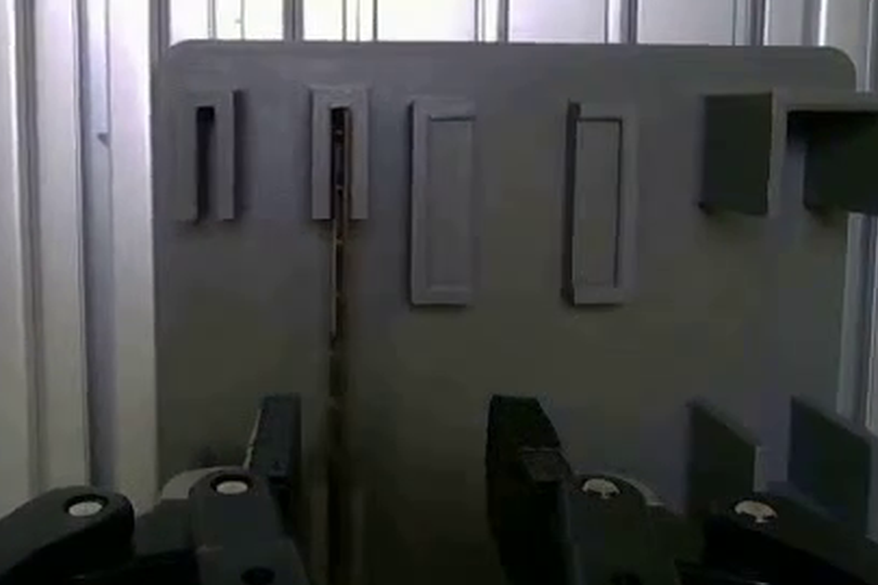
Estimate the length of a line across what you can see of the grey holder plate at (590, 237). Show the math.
Real span ≈ 20.5 cm
Edge pixels: (159, 343), (837, 343)
Span in pixels = 837 − 159 = 678 px
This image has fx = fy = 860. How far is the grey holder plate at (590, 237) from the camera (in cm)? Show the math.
Distance = focal length × real span ÷ span in pixels = 860 × 20.5 ÷ 678 = 26.0 cm
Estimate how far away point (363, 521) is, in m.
0.238
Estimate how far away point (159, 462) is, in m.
0.257
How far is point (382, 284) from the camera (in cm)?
25.2
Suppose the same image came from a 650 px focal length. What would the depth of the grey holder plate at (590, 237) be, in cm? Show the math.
Distance = focal length × real span ÷ span in pixels = 650 × 20.5 ÷ 678 = 19.7 cm
